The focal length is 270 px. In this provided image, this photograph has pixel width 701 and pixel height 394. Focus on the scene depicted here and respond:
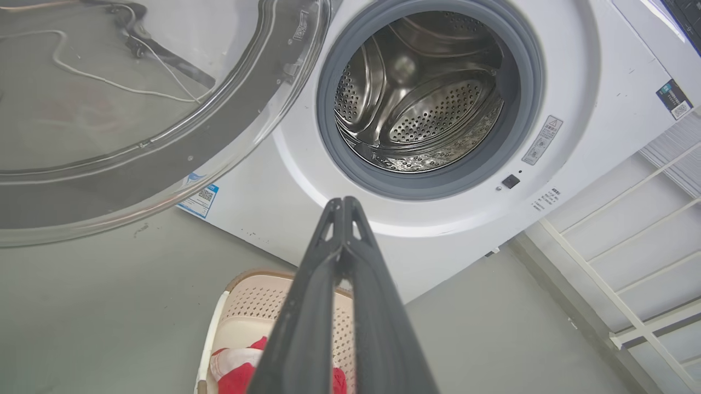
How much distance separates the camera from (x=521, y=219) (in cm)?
50.5

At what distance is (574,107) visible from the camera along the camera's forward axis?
1.294 ft

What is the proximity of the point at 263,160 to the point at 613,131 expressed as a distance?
22.62 inches

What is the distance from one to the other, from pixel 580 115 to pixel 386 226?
1.230 feet

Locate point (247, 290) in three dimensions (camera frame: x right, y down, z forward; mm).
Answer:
(-184, 184, 483)

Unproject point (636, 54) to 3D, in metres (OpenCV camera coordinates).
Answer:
(0.398, -0.186, 0.344)

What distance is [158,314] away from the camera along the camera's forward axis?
0.462m

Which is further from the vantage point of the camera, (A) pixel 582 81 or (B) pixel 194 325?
(B) pixel 194 325

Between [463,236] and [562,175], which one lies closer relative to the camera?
[562,175]

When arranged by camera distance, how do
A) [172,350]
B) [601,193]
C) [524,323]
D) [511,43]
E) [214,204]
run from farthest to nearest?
1. [601,193]
2. [524,323]
3. [214,204]
4. [172,350]
5. [511,43]

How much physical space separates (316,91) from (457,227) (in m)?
0.374

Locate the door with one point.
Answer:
(137,109)

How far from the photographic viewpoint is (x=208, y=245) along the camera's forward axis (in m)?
0.601

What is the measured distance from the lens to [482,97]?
0.766 m

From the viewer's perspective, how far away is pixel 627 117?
0.383 meters

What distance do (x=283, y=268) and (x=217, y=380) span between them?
27.2 centimetres

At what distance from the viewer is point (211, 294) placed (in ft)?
1.757

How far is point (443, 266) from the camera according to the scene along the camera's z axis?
600 mm
